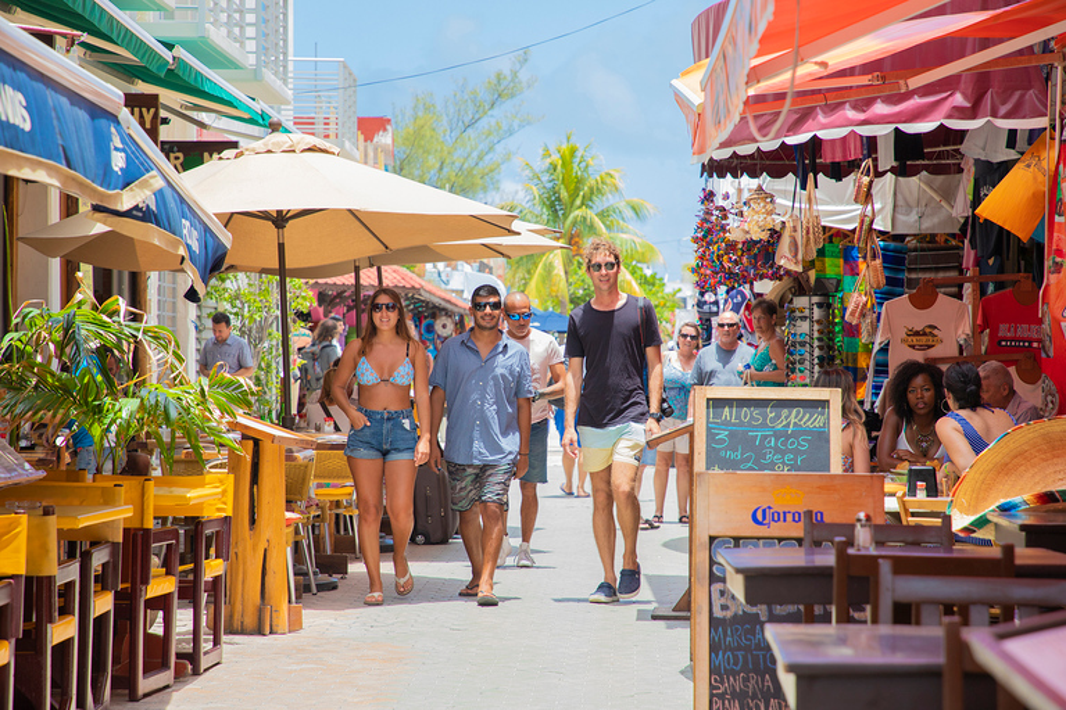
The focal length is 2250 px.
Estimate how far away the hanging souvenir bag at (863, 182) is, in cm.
1421.9
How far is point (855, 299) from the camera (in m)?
15.74
